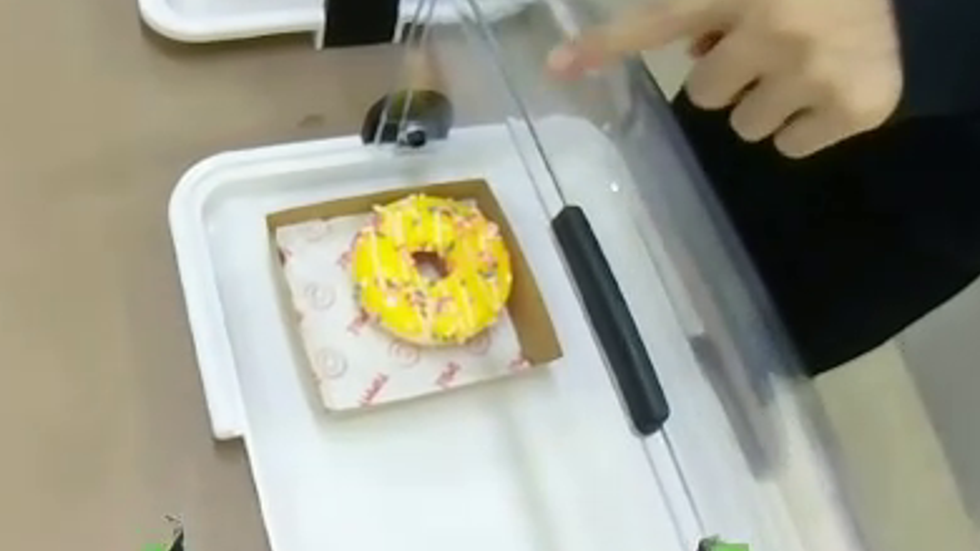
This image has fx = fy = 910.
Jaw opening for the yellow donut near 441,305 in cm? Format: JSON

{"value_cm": 9.1}

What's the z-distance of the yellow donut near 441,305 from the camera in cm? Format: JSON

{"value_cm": 51.7}

